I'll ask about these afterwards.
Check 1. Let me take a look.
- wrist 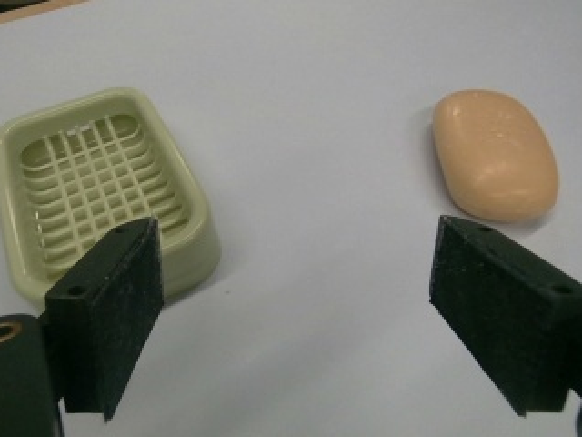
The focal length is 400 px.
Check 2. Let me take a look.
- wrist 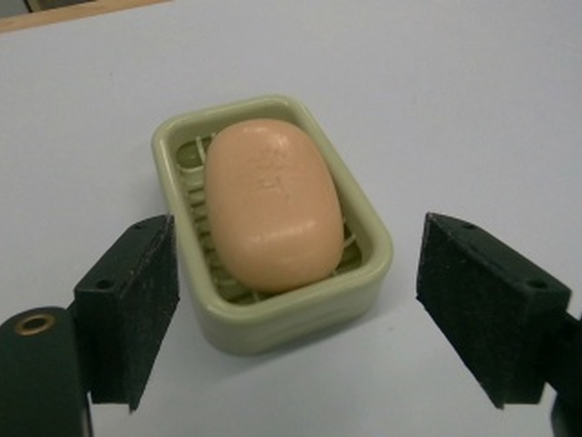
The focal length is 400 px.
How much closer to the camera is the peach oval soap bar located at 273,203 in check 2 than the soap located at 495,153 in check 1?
0.039 m.
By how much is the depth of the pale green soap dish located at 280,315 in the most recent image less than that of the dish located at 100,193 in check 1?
0.048 m.
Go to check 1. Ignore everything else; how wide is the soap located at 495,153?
About 0.058 m.
